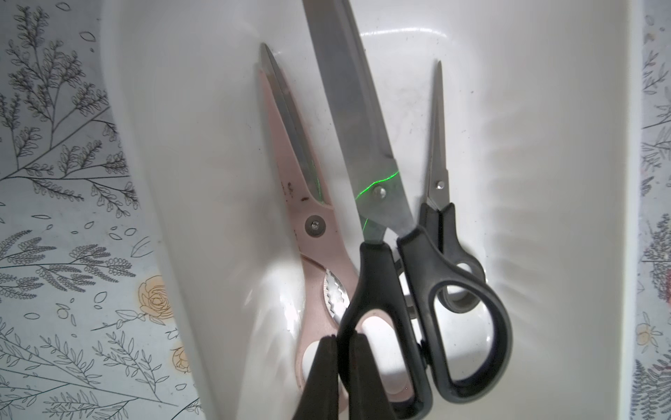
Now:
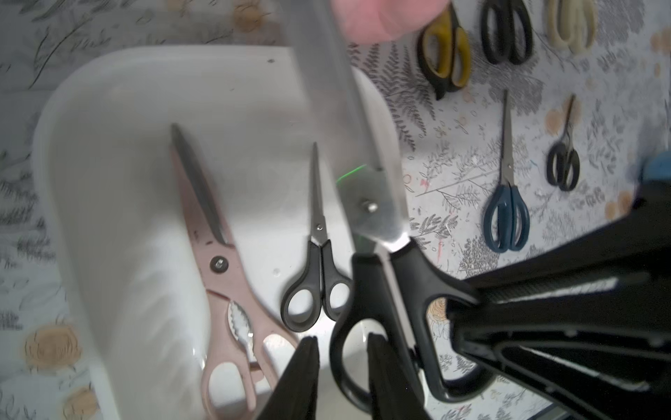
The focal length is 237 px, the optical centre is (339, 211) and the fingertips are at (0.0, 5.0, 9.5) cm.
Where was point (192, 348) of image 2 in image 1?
[287, 317]
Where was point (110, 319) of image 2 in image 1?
[204, 283]
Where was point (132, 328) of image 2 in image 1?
[228, 294]
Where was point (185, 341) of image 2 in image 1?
[280, 309]
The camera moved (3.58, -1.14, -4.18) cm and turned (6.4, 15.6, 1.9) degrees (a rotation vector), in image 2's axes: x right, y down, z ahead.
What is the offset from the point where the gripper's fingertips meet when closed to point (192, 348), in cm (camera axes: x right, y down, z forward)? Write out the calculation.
In image 1: (287, 317)
Lens distortion: small, but non-square pixels can throw off triangulation
Estimated depth ~ 16.5 cm
Right of the camera ~ -10.3 cm
Down from the camera ~ 9.0 cm
Offset = (right, down, depth) - fingertips = (-10.3, 9.0, 16.5) - (0.0, 5.0, 9.5) = (-10.3, 4.0, 7.0) cm
Is that point where the fingertips would close? no
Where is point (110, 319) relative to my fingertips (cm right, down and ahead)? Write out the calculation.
In image 1: (204, 283)
Lens distortion: small, but non-square pixels can throw off triangulation
Estimated depth ~ 10.5 cm
Right of the camera ~ -10.2 cm
Down from the camera ~ 4.5 cm
Offset = (right, down, depth) - fingertips = (-10.2, 4.5, 10.5) - (0.0, 5.0, 9.5) = (-10.2, -0.5, 1.0) cm
Is that point where the fingertips would close? no
